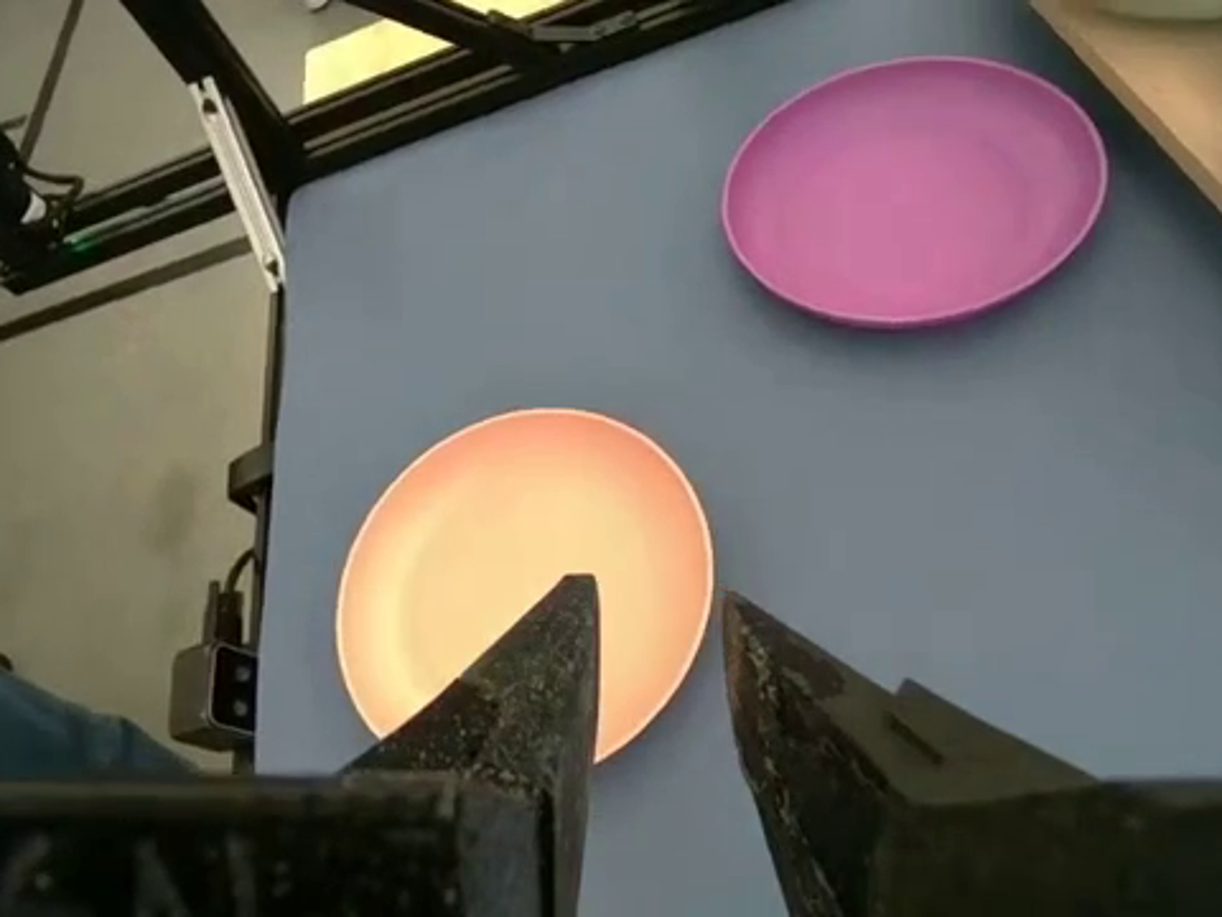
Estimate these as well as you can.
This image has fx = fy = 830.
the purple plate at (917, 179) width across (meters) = 0.193
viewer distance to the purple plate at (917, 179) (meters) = 0.465
